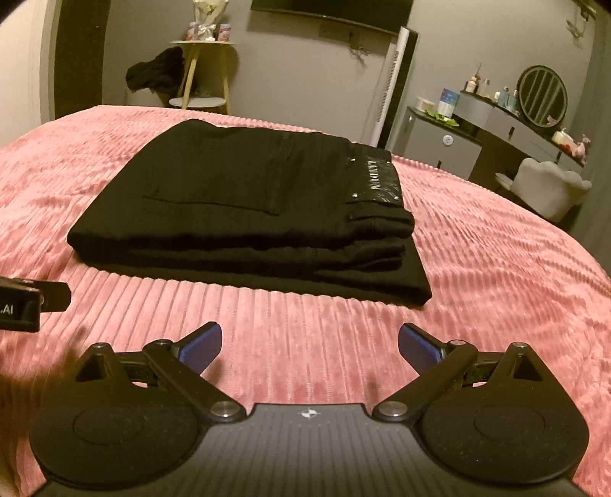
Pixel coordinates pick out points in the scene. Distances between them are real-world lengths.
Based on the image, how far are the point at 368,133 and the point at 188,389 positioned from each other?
5.628ft

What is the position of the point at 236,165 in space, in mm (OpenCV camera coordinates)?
(-80, -104, 297)

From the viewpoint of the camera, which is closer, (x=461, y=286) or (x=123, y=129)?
(x=461, y=286)

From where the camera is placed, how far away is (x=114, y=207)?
229 millimetres

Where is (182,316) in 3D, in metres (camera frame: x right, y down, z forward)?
(-0.093, 0.042, 0.191)

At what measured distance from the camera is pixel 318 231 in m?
0.25

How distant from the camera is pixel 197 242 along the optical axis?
0.23 meters

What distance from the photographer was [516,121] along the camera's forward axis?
1.03 metres

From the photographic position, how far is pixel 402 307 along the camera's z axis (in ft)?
0.79

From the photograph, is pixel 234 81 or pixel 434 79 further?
pixel 234 81

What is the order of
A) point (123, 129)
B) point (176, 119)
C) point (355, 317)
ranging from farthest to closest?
point (176, 119) > point (123, 129) > point (355, 317)

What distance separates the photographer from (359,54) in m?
1.34

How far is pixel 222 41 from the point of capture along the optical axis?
3.891ft

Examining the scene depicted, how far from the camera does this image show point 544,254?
1.313 ft

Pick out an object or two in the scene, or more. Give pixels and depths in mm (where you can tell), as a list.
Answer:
- pants (248,214): 254 mm
- white chair (550,187)
- round mirror (535,115)

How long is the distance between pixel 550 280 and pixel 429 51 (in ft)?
4.93

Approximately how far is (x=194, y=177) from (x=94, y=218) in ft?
0.38

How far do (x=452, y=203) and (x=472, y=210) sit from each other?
49 millimetres
